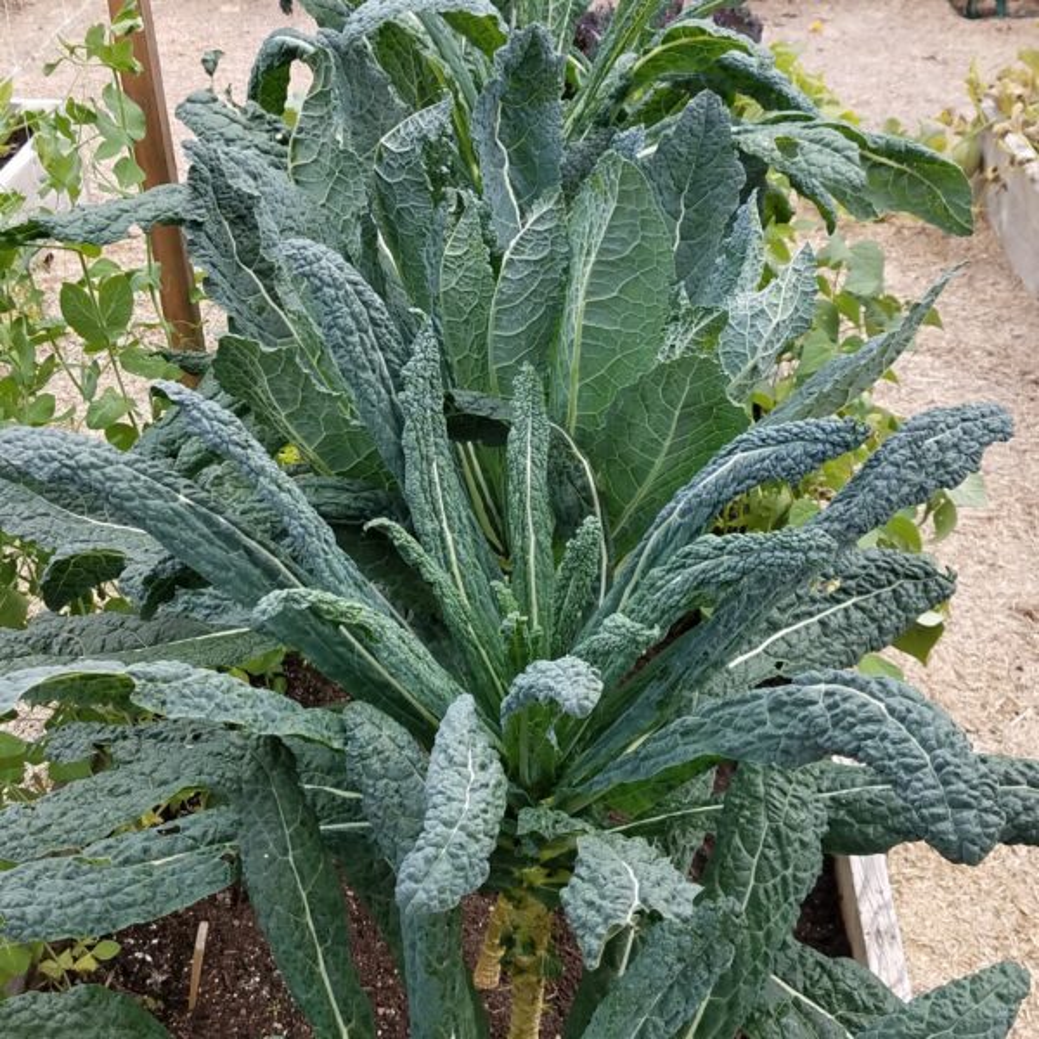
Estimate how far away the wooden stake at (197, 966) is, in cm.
152.9
